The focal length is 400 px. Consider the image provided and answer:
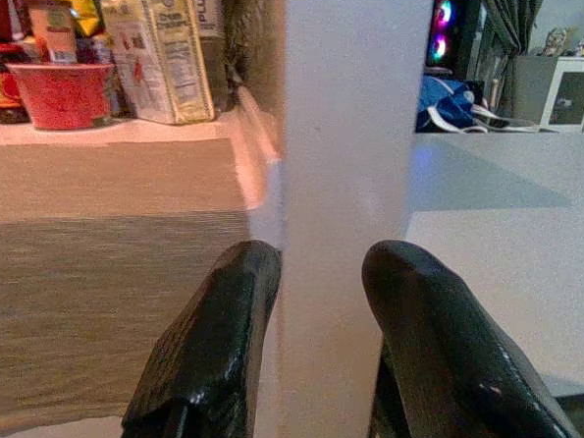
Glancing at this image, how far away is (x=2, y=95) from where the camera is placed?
0.58 m

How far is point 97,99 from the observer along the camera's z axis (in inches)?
21.45

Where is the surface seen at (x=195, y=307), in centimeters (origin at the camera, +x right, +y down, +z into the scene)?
(-1.7, 1.6, 7.1)

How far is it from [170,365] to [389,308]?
5.2cm

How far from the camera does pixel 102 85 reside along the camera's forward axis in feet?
1.78

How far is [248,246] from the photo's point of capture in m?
0.10

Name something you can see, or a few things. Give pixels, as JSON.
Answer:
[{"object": "wooden counter", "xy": [104, 183]}]

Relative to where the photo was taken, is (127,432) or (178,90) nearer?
(127,432)

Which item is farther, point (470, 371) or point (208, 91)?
point (208, 91)

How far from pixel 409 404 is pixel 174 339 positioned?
0.05 m

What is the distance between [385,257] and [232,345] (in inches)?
1.84

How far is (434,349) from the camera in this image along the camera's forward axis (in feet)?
0.22

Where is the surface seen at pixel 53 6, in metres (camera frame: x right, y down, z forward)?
(-0.305, -0.272, 0.515)

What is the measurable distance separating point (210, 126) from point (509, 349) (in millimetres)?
552

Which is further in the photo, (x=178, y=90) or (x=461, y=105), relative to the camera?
(x=461, y=105)

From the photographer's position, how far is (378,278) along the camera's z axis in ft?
0.32

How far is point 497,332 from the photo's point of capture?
0.215 ft

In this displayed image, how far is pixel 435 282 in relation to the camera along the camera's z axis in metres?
0.07
